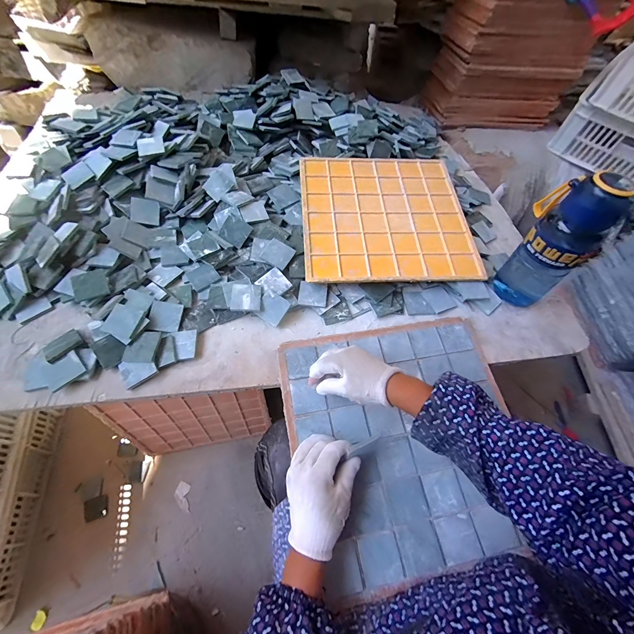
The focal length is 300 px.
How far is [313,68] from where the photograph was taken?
1003mm

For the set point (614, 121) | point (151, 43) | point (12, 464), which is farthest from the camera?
point (614, 121)

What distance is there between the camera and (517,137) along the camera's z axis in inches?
39.58

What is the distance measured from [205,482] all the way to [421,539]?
638mm

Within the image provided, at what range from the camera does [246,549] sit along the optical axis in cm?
74.9

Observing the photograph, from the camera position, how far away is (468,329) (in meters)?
0.515

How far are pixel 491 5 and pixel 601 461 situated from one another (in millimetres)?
1042

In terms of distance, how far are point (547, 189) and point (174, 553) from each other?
1.514 metres

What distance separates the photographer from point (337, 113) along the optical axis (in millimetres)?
771

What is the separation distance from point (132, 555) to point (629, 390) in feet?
4.531

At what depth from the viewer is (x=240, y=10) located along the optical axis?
2.694 ft

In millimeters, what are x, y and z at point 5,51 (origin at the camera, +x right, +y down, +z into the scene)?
(-949, -810, 909)

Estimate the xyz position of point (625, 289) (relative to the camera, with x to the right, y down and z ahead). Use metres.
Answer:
(0.941, -0.083, 0.909)

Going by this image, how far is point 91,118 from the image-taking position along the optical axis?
662 mm

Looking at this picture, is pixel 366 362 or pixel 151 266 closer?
pixel 366 362

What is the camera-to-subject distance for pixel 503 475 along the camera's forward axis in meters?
0.304

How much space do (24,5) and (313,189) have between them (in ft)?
3.569

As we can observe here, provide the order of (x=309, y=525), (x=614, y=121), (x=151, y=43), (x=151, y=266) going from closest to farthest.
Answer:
(x=309, y=525) < (x=151, y=266) < (x=151, y=43) < (x=614, y=121)

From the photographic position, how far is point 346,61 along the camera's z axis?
98.5 cm

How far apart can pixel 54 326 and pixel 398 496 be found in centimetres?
58.5

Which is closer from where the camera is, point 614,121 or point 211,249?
point 211,249

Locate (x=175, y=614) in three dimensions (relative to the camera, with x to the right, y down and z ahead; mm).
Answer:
(-288, 604, 607)

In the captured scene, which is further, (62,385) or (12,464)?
(12,464)
